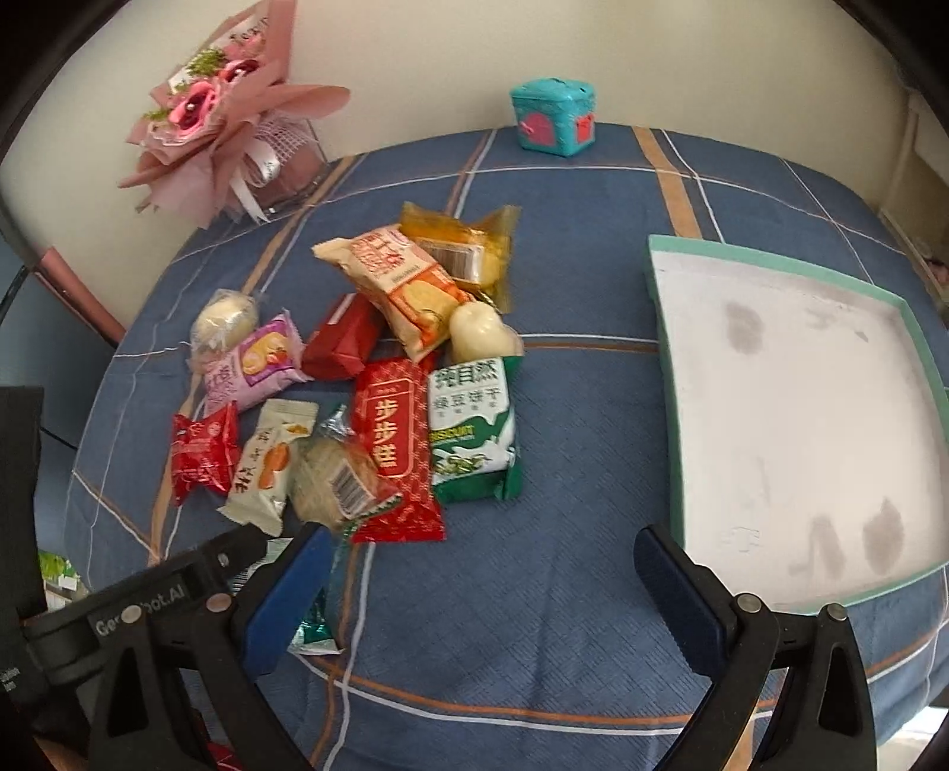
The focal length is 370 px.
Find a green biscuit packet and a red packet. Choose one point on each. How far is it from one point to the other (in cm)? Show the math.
Green biscuit packet: pixel (475, 454), depth: about 16.4 cm
Red packet: pixel (390, 413), depth: about 20.1 cm
Difference in the image plane: about 5.2 cm
Depth difference = 20.1 - 16.4 = 3.7 cm
Straight-line distance = sqrt(difference in the image plane^2 + depth difference^2) = sqrt(5.2^2 + 3.7^2) = 6.4 cm
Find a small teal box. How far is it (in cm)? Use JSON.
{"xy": [551, 108], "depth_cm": 26.6}
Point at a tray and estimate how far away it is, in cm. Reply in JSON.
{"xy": [789, 461], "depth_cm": 14.9}
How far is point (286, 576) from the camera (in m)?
0.073
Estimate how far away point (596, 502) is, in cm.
16.8
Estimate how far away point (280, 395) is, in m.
0.237
